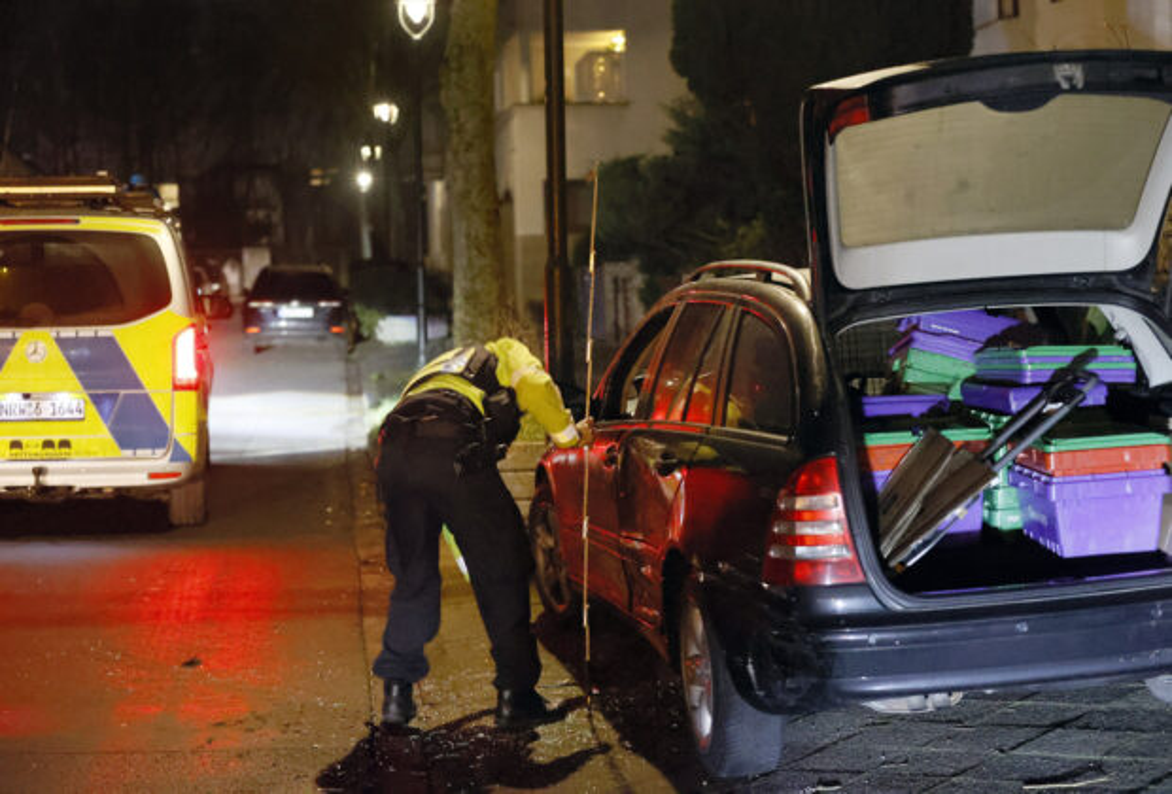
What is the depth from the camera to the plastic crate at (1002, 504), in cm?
609.8
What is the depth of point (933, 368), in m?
6.668
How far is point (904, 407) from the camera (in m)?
6.254
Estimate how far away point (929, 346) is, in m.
6.656
